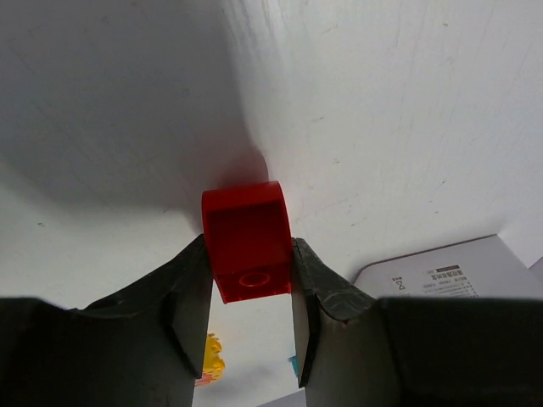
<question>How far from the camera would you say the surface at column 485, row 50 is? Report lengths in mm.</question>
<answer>133 mm.</answer>
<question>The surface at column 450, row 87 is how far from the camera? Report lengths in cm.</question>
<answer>14.4 cm.</answer>
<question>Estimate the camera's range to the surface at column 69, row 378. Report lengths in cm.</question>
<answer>4.6 cm.</answer>
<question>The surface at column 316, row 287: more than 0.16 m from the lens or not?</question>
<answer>No.</answer>
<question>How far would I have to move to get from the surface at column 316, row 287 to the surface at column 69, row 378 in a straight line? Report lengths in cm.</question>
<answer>5.9 cm.</answer>
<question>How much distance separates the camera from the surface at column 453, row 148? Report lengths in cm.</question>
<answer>17.9 cm.</answer>
